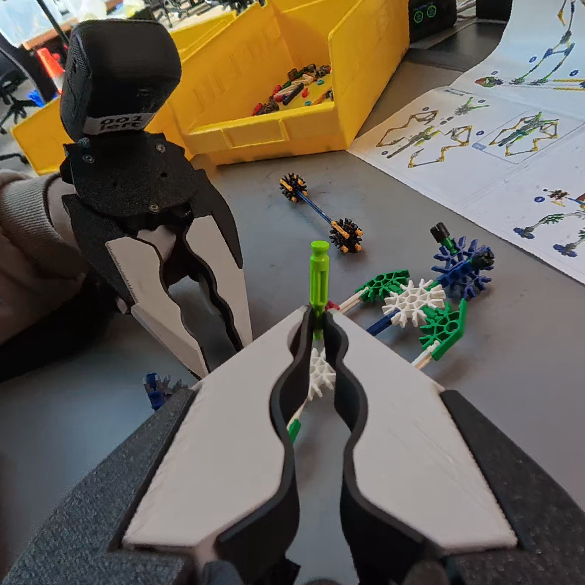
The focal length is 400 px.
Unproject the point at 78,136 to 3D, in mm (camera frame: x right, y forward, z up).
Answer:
(-124, 268, 89)

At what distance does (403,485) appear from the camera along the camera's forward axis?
67 millimetres

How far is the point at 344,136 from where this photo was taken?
1.439 ft

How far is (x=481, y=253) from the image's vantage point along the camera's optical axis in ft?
0.723

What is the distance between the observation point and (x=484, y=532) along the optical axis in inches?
2.28

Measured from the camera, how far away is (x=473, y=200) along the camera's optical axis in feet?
1.042

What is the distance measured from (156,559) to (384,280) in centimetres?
23.5

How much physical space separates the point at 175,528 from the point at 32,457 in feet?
0.946

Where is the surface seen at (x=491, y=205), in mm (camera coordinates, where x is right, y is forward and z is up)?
(152, 305, 63)

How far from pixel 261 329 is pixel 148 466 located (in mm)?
224

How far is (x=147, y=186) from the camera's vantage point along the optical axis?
0.271 meters

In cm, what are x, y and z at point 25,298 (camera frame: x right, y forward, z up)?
(-22.1, 35.8, -0.9)

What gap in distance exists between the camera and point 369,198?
14.74 inches

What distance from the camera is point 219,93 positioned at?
0.565m

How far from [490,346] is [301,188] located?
250mm

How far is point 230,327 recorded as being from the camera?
26.6cm
